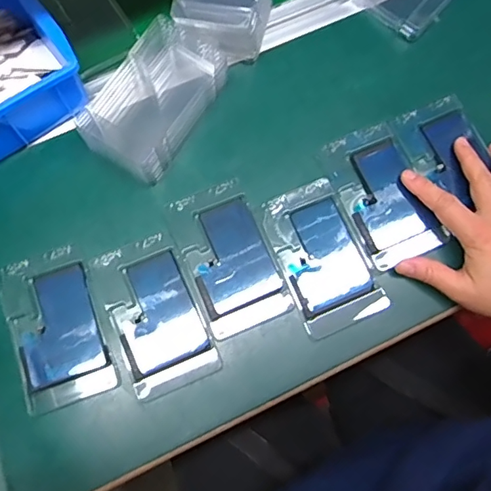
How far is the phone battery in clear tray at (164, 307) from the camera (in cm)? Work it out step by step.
Edge pixels: (123, 246), (181, 387)
True size ≈ 12.8 cm
Size in pixels = √((181 - 123)² + (387 - 246)²) = 152 px
Focal length ≈ 500 px
Distance = focal length · true size / size in pixels = 500 · 12.8 / 152 = 42.1 cm
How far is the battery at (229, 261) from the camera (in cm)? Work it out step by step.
Edge pixels: (202, 191), (257, 325)
True size ≈ 12.5 cm
Size in pixels = √((257 - 202)² + (325 - 191)²) = 145 px
Distance = focal length · true size / size in pixels = 500 · 12.5 / 145 = 43.1 cm
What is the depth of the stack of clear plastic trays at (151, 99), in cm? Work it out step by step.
Edge pixels: (195, 35), (111, 161)
True size ≈ 13.6 cm
Size in pixels = √((195 - 111)² + (161 - 35)²) = 151 px
Distance = focal length · true size / size in pixels = 500 · 13.6 / 151 = 45.0 cm
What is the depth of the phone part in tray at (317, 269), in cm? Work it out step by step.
Edge pixels: (290, 191), (351, 325)
True size ≈ 12.9 cm
Size in pixels = √((351 - 290)² + (325 - 191)²) = 147 px
Distance = focal length · true size / size in pixels = 500 · 12.9 / 147 = 43.9 cm
